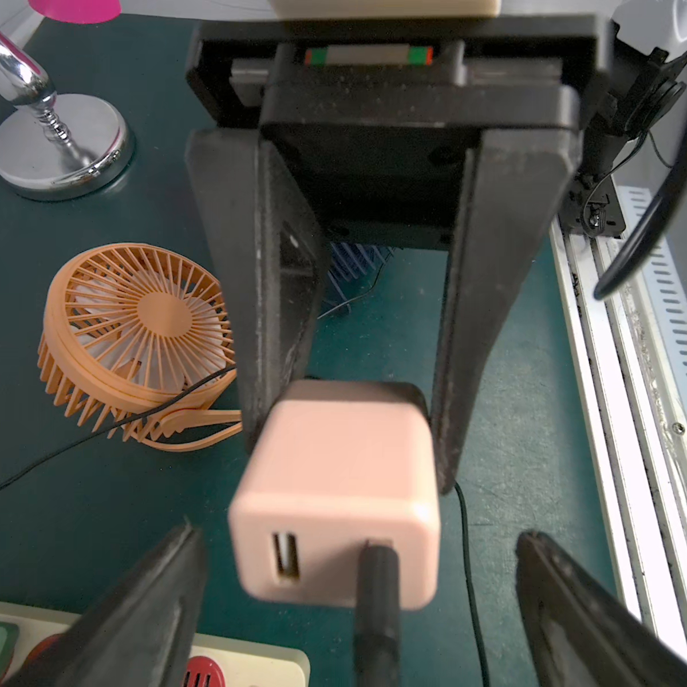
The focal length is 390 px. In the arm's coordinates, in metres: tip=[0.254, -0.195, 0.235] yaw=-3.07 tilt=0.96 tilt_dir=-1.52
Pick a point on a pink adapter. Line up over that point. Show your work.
Pink adapter: pixel (340, 476)
Going straight down, the gripper lands at: (362, 551)
Error right in the image ≈ -0.005 m
Error up in the image ≈ 0.012 m
Image right, in the arm's axes = (cos(yaw), sin(yaw)) = (cos(-3.07), sin(-3.07)) = (-0.997, -0.072)
Image up, in the arm's axes = (-sin(yaw), cos(yaw)) = (0.072, -0.997)
Move = error right × image right + error up × image up = -0.005 × (-0.997, -0.072) + 0.012 × (0.072, -0.997) = (0.006, -0.012) m
Goal = tip + move = (0.254, -0.195) + (0.006, -0.012) = (0.260, -0.207) m
Distance to move = √(0.006² + (-0.012)²) = 0.013 m
Lined up already (within 0.02 m)? 0.013 < 0.02, so yes
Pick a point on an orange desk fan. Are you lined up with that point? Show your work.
Orange desk fan: pixel (139, 338)
Going straight down, the gripper lands at: (362, 551)
Error right in the image ≈ -0.142 m
Error up in the image ≈ 0.116 m
Image right, in the arm's axes = (cos(yaw), sin(yaw)) = (cos(-3.07), sin(-3.07)) = (-0.997, -0.072)
Image up, in the arm's axes = (-sin(yaw), cos(yaw)) = (0.072, -0.997)
Move = error right × image right + error up × image up = -0.142 × (-0.997, -0.072) + 0.116 × (0.072, -0.997) = (0.150, -0.105) m
Goal = tip + move = (0.254, -0.195) + (0.150, -0.105) = (0.404, -0.300) m
Distance to move = √(0.150² + (-0.105)²) = 0.183 m
Lined up (within 0.02 m)? 0.183 ≥ 0.02, so no
